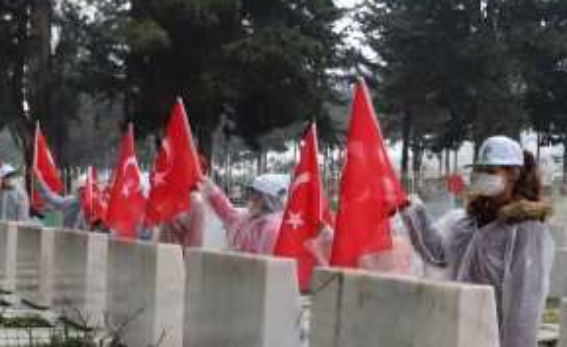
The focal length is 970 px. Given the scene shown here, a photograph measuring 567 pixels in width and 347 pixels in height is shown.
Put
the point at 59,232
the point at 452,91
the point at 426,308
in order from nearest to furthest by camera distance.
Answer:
the point at 426,308 < the point at 59,232 < the point at 452,91

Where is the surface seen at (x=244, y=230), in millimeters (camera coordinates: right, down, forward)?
(-346, 517, 8956)

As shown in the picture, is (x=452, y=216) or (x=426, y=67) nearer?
(x=452, y=216)

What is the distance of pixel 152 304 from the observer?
7735 mm

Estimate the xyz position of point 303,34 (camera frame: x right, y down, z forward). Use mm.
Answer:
(660, -4534, 31896)

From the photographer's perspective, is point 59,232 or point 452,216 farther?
point 59,232

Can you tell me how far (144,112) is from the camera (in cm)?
3341

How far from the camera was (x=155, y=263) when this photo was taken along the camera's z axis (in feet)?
25.3

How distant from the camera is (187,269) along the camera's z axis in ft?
23.0

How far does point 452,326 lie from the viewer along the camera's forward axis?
3.91 m

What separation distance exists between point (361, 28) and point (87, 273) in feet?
103

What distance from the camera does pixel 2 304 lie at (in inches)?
437

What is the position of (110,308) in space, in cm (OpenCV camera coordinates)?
(-148, 118, 872)

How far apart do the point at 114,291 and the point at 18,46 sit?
88.9ft

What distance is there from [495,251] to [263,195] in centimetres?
391

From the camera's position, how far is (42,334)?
8.88 metres

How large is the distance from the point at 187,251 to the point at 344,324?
2.47 meters

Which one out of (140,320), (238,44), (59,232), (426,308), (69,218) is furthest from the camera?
(238,44)

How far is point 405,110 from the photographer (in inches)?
1531

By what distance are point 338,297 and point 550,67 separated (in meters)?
33.9

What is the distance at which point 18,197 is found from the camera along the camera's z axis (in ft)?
57.7

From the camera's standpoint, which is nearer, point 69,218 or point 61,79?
point 69,218

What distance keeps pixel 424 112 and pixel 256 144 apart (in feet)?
23.5
